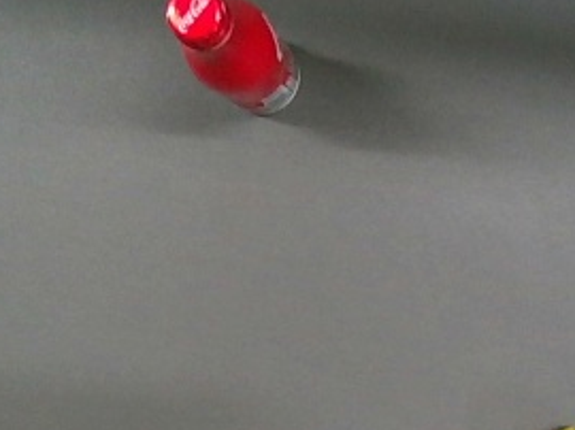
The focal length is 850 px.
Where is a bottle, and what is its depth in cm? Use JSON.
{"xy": [231, 50], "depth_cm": 41.1}
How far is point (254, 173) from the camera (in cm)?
57.0
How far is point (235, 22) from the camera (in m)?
0.41
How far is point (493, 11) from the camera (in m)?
0.55
